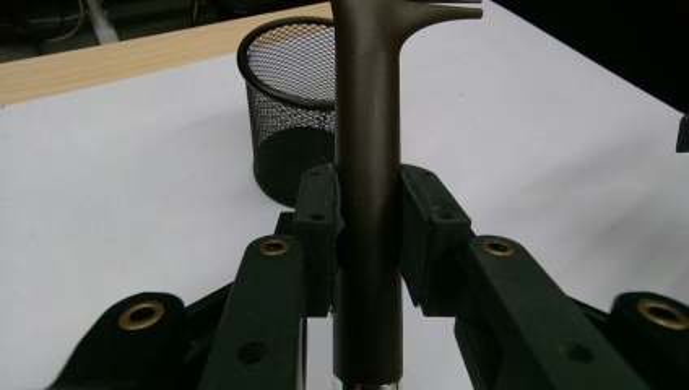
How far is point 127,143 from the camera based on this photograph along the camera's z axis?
0.897 ft

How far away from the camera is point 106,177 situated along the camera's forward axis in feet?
0.827

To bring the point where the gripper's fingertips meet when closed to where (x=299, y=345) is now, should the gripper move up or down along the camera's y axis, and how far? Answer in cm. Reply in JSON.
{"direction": "down", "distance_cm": 2.0}

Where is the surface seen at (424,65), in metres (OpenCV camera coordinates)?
(0.090, -0.145, 0.395)

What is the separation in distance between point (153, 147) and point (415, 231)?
26.0 centimetres

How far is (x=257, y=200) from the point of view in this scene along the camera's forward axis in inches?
10.12

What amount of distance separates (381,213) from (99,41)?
1.709 metres

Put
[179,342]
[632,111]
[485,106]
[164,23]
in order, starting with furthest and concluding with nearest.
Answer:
[164,23], [632,111], [485,106], [179,342]

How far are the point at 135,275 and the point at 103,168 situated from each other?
9.6cm

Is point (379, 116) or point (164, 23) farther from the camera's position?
point (164, 23)

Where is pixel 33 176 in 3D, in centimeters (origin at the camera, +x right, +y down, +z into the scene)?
(-21.8, -1.3, 24.5)

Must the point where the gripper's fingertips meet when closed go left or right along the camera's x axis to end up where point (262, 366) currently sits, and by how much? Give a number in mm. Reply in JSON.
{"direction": "left", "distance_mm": 21}

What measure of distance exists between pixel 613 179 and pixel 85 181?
437 mm

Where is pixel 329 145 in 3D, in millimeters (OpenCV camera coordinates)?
(-9, -29, 208)

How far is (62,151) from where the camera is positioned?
0.856 ft

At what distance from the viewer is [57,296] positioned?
0.199m

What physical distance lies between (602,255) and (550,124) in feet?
0.497

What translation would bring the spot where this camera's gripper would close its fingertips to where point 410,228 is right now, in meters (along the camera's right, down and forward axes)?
(0.006, 0.006, -0.027)

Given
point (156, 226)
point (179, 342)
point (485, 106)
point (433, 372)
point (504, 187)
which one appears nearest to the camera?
point (179, 342)

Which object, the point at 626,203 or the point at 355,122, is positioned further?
the point at 626,203

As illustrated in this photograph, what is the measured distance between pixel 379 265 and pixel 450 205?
0.023 m

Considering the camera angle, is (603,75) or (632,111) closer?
(632,111)

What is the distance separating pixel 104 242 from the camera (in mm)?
222

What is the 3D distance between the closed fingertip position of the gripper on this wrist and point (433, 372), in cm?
14.0

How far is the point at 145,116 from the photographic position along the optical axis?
29.4 centimetres

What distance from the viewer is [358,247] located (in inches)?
3.45

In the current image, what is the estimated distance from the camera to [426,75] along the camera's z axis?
383 mm
